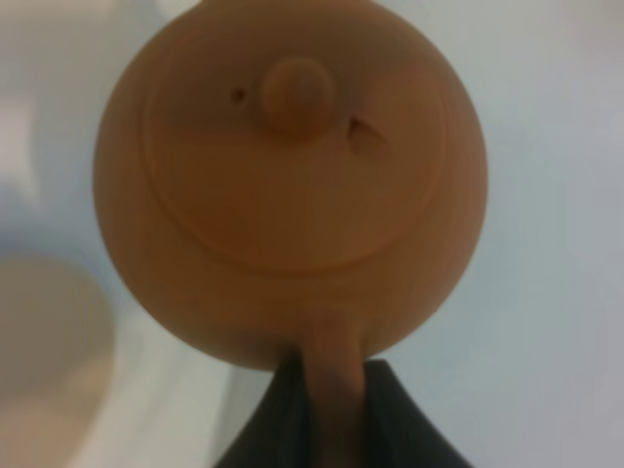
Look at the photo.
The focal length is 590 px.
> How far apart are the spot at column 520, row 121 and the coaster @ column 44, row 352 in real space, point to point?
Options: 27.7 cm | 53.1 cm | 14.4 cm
27.7 cm
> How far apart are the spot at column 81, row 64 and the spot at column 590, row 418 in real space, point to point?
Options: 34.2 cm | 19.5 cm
34.2 cm
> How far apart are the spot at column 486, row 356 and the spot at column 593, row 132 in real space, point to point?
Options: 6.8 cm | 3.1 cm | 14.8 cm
14.8 cm
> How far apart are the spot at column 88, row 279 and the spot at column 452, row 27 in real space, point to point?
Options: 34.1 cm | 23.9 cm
23.9 cm
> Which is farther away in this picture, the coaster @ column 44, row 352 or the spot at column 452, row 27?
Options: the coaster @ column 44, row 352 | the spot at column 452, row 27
the spot at column 452, row 27
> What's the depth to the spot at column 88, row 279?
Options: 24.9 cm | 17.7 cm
24.9 cm
